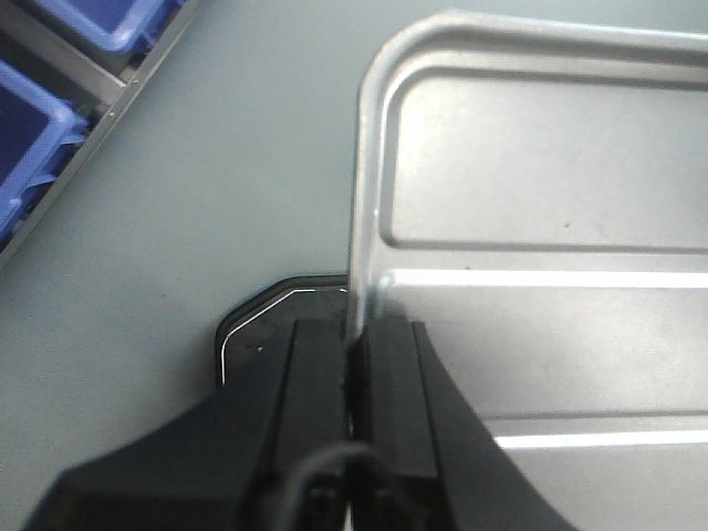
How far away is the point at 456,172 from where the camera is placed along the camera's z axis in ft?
0.424

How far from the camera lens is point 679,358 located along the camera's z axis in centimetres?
14.3

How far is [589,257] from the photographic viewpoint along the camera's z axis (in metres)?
0.135

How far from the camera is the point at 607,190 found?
133 millimetres

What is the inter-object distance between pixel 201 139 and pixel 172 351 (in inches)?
14.61

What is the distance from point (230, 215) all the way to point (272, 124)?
0.172 m

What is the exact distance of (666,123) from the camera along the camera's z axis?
132 millimetres

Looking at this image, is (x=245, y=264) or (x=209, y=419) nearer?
(x=209, y=419)

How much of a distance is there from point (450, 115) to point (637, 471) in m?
0.108

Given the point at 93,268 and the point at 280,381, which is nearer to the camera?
the point at 280,381

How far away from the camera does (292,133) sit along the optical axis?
0.889 m

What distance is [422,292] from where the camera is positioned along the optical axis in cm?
13.2

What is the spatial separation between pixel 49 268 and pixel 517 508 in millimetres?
1022

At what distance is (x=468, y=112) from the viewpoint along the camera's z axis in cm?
12.7

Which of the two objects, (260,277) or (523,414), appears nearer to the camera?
(523,414)

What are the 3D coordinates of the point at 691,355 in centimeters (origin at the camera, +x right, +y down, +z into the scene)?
(9.2, 3.0, 14.3)

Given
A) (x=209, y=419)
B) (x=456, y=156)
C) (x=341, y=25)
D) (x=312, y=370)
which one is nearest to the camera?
(x=209, y=419)

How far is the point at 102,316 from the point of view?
33.79 inches

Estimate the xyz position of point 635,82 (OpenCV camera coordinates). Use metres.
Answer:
(0.069, -0.037, 0.129)

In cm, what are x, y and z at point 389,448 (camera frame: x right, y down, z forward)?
(0.7, 2.9, 7.4)

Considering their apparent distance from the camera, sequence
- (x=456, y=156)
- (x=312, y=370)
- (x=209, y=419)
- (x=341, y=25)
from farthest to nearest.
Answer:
1. (x=341, y=25)
2. (x=456, y=156)
3. (x=312, y=370)
4. (x=209, y=419)

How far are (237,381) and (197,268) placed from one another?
2.950 feet

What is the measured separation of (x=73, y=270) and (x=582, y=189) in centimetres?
96.8
